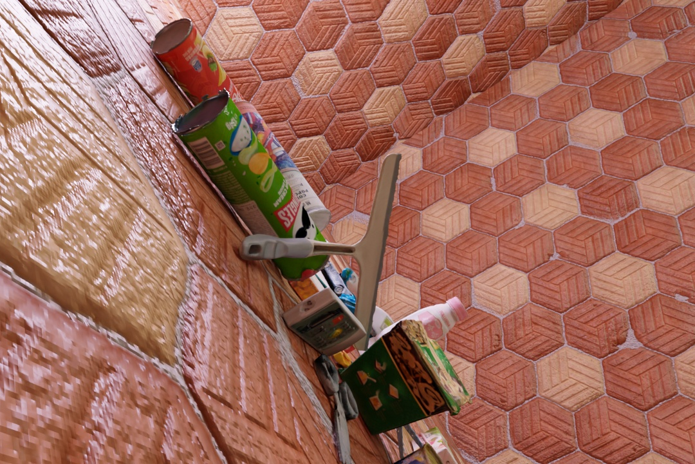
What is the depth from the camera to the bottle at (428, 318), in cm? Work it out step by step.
Opposite edges: (367, 346), (466, 311)
True size across the line of sight ≈ 18.4 cm
Size in the image = sqrt((466 - 367)^2 + (346 - 311)^2) = 105 px
Focal length ≈ 590 px
Distance = focal length * true size / size in the image = 590 * 18.4 / 105 = 103.4 cm
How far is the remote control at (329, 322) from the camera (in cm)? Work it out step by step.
Opposite edges: (303, 300), (344, 349)
True size across the line of sight ≈ 6.8 cm
Size in the image = sqrt((344 - 303)^2 + (349 - 300)^2) = 64 px
Distance = focal length * true size / size in the image = 590 * 6.8 / 64 = 62.7 cm
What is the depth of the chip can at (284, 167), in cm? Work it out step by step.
Opposite edges: (240, 100), (327, 225)
True size across the line of sight ≈ 21.0 cm
Size in the image = sqrt((327 - 240)^2 + (225 - 100)^2) = 152 px
Distance = focal length * true size / size in the image = 590 * 21.0 / 152 = 81.5 cm
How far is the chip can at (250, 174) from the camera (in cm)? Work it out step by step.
Opposite edges: (196, 105), (313, 275)
True size across the line of sight ≈ 23.0 cm
Size in the image = sqrt((313 - 196)^2 + (275 - 105)^2) = 206 px
Distance = focal length * true size / size in the image = 590 * 23.0 / 206 = 65.9 cm
